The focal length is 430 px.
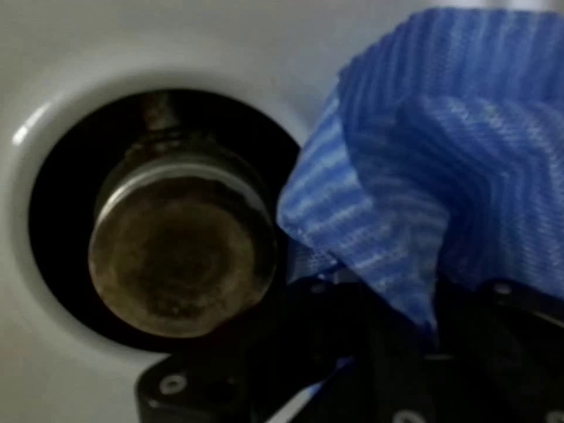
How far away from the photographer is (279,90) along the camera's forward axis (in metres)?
0.142

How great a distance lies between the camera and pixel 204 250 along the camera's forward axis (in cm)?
13.8

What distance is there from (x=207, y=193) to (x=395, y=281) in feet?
0.203

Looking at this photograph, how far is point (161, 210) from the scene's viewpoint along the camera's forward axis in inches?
5.23

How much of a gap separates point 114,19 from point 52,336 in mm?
111

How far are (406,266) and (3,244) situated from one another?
0.128 metres

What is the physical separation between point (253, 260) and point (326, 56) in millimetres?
71

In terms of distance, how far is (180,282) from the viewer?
0.140 meters

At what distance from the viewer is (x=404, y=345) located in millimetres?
90

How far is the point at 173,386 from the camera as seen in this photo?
0.279 feet

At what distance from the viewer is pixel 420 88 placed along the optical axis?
11.7 cm

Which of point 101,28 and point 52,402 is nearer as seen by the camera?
point 101,28

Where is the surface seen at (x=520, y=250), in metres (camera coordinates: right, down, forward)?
(0.073, 0.012, 0.128)

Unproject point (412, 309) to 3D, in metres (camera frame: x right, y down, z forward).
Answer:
(0.034, 0.025, 0.110)

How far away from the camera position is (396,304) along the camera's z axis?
0.106 metres

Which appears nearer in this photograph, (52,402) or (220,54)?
(220,54)

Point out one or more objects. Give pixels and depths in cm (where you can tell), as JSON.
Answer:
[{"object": "blue fabric", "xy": [530, 158]}, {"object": "round burner", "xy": [181, 253], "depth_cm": 13.7}]

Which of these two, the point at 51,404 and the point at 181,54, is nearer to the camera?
the point at 181,54
